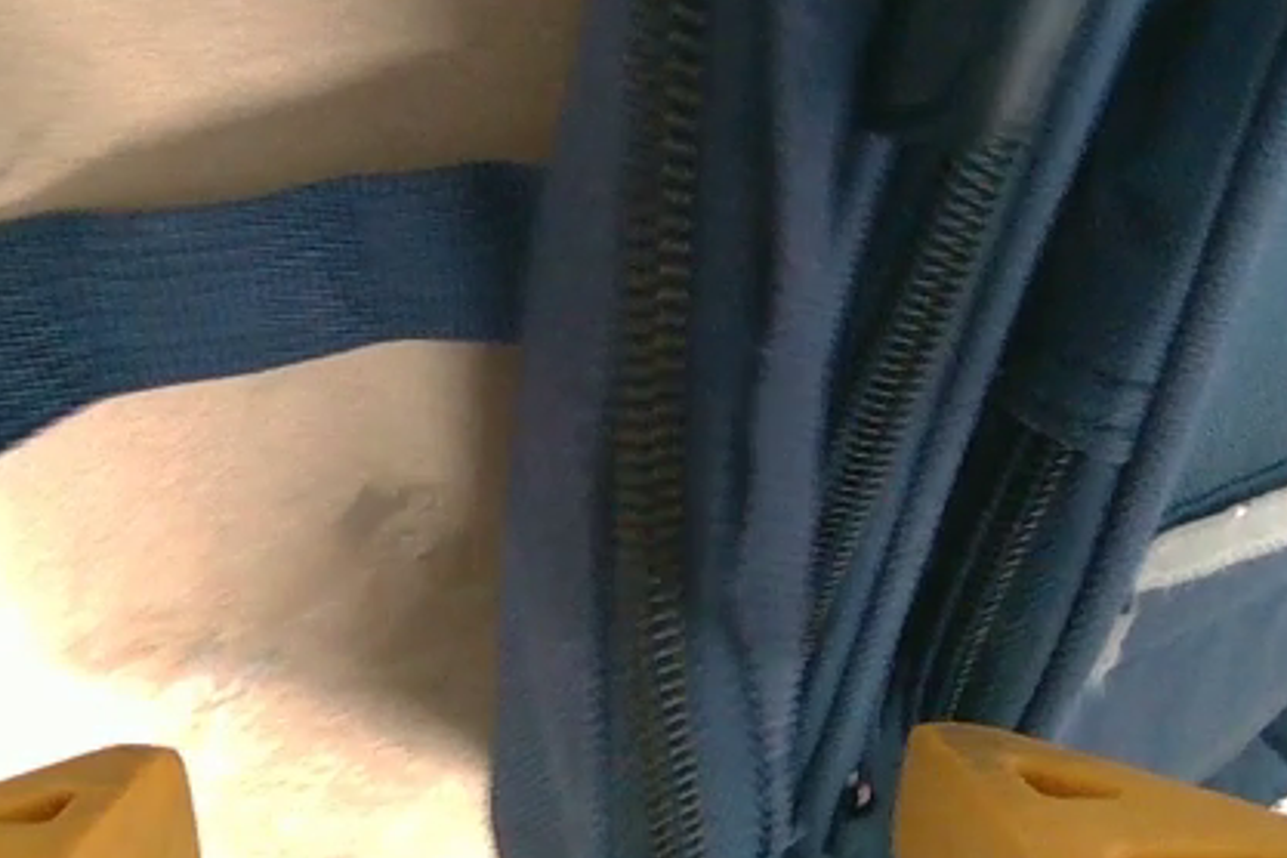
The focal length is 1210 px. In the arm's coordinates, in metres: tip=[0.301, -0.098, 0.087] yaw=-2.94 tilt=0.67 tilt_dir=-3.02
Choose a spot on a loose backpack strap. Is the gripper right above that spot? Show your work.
Loose backpack strap: at (13, 341)
Spot straight below the gripper: (170, 412)
Error right in the picture ≈ -0.015 m
Error up in the picture ≈ 0.015 m
Picture right, in the arm's axes = (cos(yaw), sin(yaw)) = (cos(-2.94), sin(-2.94)) = (-0.980, -0.200)
Picture up, in the arm's axes = (-sin(yaw), cos(yaw)) = (0.200, -0.980)
Move = error right · picture right + error up · picture up = -0.015 · (-0.980, -0.200) + 0.015 · (0.200, -0.980) = (0.018, -0.012) m
Target = tip + move = (0.301, -0.098) + (0.018, -0.012) = (0.319, -0.110) m
Distance to move = √(0.018² + (-0.012)²) = 0.022 m
Lined up (within 0.02 m)? 0.022 ≥ 0.02, so no
